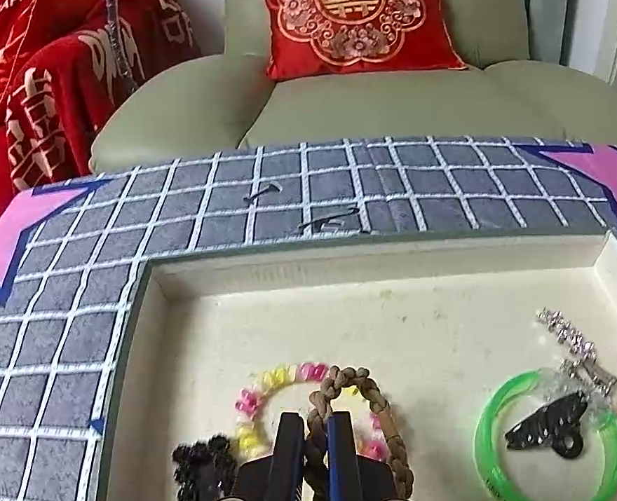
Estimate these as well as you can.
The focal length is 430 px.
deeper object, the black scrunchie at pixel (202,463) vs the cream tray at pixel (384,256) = The cream tray.
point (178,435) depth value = 7.3 inches.
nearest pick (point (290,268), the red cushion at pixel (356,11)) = Point (290,268).
